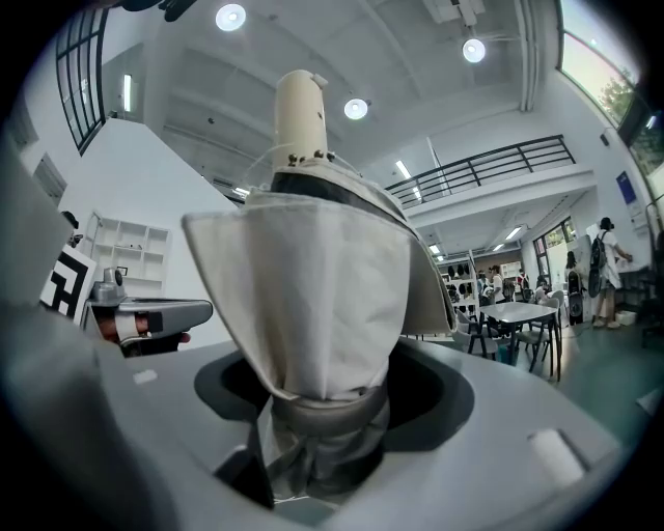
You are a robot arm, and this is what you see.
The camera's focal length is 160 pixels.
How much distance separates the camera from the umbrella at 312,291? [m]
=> 0.05
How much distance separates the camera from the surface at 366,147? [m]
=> 3.94
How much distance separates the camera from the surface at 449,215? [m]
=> 2.58
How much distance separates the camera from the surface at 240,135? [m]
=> 3.65
